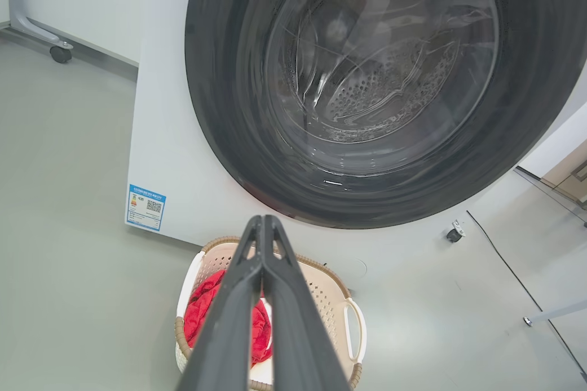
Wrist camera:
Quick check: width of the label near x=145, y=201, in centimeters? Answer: Approximately 6.9 centimeters.
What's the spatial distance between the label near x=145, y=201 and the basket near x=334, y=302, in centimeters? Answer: Approximately 41.7 centimeters.
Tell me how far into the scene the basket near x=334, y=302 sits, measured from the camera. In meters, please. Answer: Approximately 0.542 meters.
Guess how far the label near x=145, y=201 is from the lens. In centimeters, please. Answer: Approximately 53.5 centimeters.
